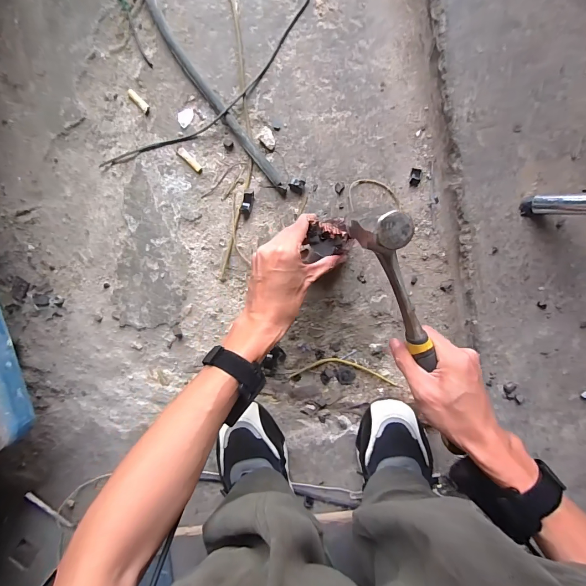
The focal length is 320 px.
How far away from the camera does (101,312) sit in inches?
19.11

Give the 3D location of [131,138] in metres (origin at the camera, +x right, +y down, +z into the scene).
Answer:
(-0.235, -0.225, 0.448)

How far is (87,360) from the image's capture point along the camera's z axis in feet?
1.654

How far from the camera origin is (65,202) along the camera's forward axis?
463 mm

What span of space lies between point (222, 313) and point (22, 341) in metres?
0.324

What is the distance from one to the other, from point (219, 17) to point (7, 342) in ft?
1.672

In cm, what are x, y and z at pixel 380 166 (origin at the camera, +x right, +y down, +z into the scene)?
(12.2, -18.0, 45.3)

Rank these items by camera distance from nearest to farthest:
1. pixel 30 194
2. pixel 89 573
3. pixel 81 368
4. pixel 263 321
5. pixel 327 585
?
pixel 327 585 → pixel 89 573 → pixel 263 321 → pixel 30 194 → pixel 81 368

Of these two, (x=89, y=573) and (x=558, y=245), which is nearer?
(x=89, y=573)

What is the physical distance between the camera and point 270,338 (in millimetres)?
357

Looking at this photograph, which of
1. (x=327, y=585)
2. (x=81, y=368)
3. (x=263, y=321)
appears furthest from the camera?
(x=81, y=368)

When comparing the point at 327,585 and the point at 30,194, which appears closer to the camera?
the point at 327,585

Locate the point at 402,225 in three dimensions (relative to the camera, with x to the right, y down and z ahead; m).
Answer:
(0.092, -0.058, 0.275)

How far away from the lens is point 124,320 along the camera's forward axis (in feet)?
1.597

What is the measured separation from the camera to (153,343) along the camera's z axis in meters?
0.497

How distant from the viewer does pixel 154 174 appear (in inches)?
17.82

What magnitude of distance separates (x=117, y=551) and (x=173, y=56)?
55.3 cm

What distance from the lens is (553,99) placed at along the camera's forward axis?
0.397 meters

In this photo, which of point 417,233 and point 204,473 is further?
point 204,473

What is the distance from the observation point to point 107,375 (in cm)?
50.6

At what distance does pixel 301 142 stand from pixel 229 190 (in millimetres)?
123

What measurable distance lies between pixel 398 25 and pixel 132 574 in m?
0.656

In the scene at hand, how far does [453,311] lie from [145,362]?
0.474 metres
